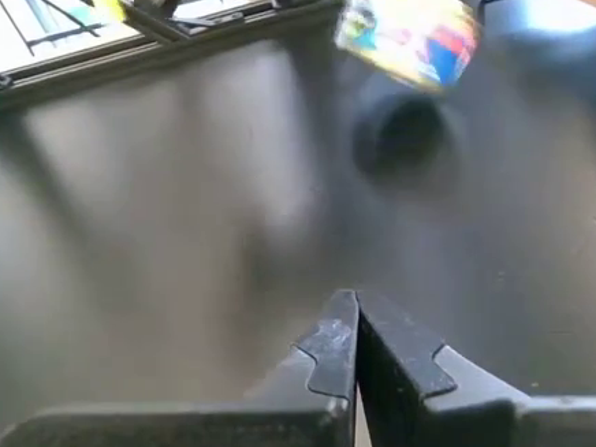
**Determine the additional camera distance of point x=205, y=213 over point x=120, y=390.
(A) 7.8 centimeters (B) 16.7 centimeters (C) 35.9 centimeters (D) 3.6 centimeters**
A

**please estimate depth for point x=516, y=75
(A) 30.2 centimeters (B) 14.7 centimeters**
A

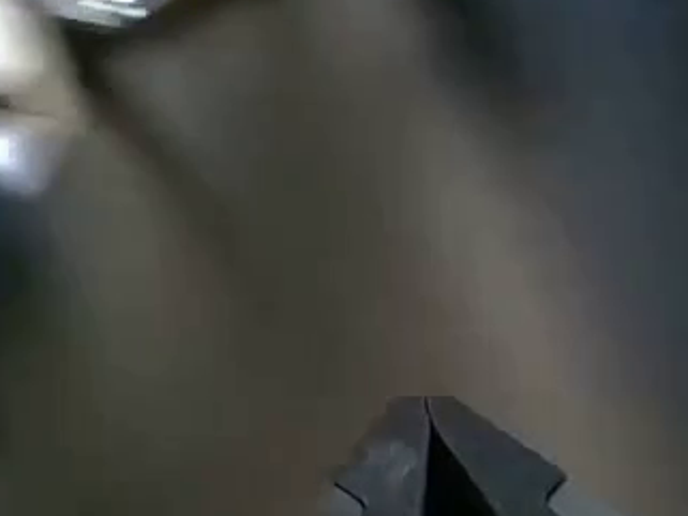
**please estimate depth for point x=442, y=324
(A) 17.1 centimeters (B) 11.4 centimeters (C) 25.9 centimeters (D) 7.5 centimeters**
C

